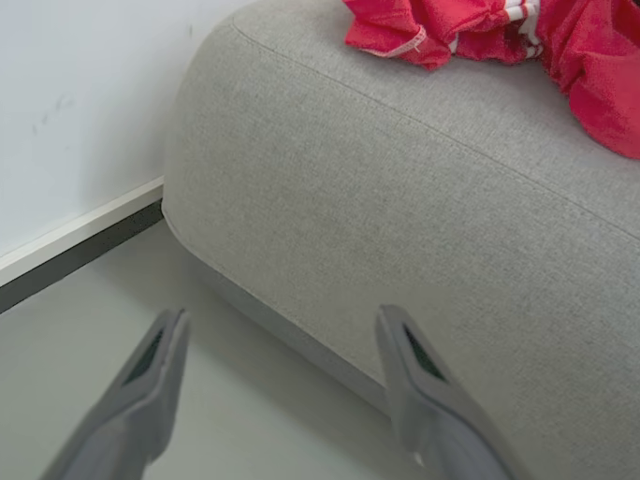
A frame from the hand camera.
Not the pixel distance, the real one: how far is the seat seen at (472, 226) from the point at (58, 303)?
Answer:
That's roughly 45.2 centimetres.
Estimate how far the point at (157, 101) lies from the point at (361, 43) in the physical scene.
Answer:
Best guess: 29.3 centimetres.
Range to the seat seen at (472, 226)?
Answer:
Depth: 32.7 centimetres.
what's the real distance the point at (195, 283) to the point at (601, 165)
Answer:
It's about 44.9 centimetres.
